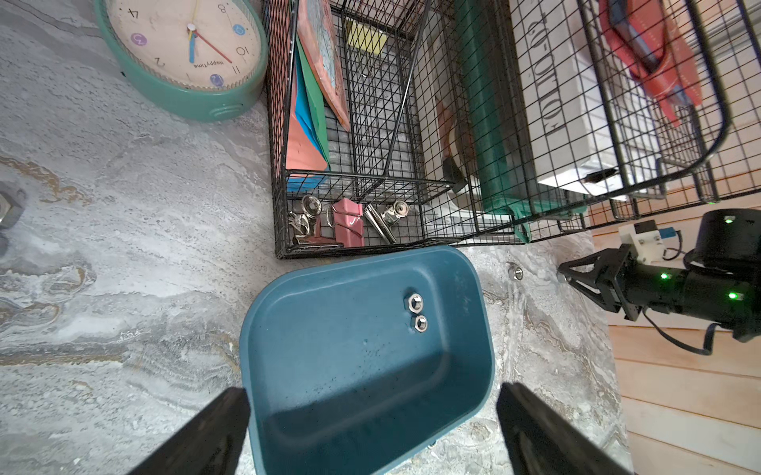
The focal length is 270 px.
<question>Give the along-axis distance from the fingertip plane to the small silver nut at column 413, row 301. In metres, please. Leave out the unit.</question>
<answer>0.194</answer>
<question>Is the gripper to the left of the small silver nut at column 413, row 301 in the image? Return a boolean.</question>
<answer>true</answer>
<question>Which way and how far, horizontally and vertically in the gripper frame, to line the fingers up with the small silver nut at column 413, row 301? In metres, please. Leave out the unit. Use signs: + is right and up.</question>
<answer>(0.048, -0.115)</answer>
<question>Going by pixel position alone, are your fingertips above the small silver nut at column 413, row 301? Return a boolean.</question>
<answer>false</answer>
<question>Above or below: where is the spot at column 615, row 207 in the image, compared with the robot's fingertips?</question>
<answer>above</answer>
